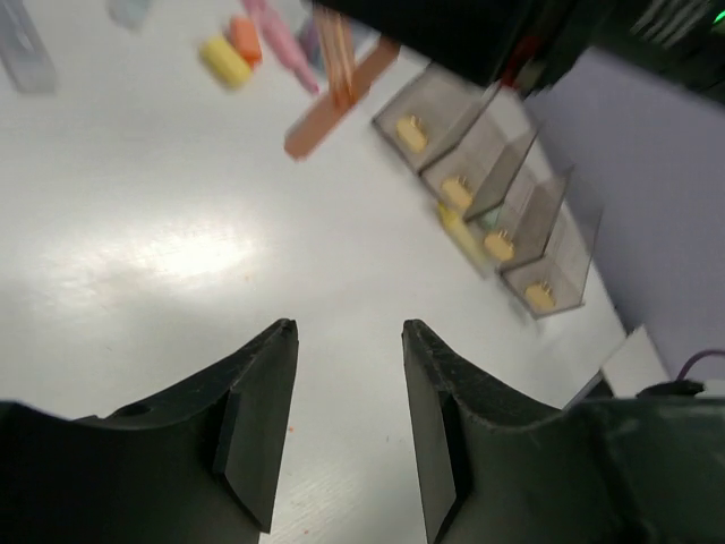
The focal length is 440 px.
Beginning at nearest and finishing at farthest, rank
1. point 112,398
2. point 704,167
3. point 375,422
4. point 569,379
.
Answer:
point 112,398 < point 375,422 < point 569,379 < point 704,167

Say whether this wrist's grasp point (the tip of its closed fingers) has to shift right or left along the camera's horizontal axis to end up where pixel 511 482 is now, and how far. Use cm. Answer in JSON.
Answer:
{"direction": "right", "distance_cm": 2.3}

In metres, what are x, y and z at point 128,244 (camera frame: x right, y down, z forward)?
(-0.158, -0.023, 0.293)

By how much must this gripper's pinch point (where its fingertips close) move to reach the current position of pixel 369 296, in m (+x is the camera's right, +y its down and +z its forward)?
(0.010, 0.000, 0.254)

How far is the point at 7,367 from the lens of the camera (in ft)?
0.773

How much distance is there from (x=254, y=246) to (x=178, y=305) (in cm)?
7.7

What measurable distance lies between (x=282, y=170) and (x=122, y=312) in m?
0.180

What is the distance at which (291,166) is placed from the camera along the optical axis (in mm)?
396

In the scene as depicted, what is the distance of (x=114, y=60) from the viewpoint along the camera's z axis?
32.6cm

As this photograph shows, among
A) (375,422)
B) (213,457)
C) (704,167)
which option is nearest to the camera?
(213,457)

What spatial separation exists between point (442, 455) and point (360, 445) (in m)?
0.290

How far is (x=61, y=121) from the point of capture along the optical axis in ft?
0.952

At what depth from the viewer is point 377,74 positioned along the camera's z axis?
0.184 metres

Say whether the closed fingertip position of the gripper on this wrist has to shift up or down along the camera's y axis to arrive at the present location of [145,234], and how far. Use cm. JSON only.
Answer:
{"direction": "up", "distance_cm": 4.7}

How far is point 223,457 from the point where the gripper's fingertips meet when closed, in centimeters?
7.6

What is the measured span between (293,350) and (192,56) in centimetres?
32.6

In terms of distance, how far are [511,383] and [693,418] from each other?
0.480m

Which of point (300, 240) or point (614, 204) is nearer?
point (300, 240)

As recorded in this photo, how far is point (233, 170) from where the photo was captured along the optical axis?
14.11 inches

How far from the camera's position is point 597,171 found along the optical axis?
710mm

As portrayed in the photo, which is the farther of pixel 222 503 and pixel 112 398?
pixel 112 398

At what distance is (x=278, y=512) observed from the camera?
296 millimetres

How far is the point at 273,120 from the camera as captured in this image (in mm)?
399

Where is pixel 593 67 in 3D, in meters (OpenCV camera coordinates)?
(0.350, -0.325, 0.676)

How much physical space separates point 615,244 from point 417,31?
2.243 ft

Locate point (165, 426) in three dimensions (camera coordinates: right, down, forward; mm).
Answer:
(-26, 19, 58)

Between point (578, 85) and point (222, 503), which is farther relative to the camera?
point (578, 85)
